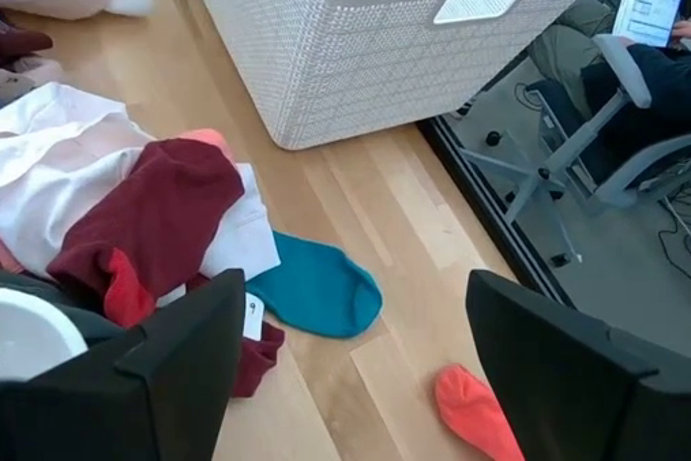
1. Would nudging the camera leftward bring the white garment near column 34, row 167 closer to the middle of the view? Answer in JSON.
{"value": "yes"}
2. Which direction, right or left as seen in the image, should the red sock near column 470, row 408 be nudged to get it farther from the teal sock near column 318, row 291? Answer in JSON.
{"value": "right"}
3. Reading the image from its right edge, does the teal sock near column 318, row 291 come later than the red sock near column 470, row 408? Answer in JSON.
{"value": "yes"}
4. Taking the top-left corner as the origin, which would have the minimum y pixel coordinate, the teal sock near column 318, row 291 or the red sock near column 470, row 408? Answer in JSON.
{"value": "the teal sock"}
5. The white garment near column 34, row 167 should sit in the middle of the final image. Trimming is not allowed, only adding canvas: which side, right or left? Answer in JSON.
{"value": "left"}
